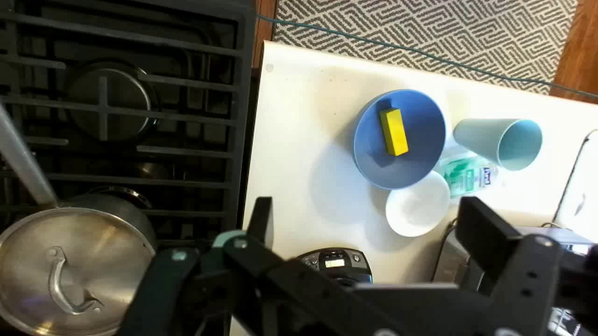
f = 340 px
Query: Tell me the distance from the viewpoint to the surface at x=200, y=301. Tell me briefly.
Result: Estimated at 11.1 centimetres.
Query: dist the blue bowl at x=420, y=140 to the grates at x=196, y=181? Tell me briefly.
Result: Roughly 37.0 centimetres.
Query: I want to know how far the grates at x=196, y=181 is from the camera. Tell me briefly.
Result: Approximately 52.7 centimetres.
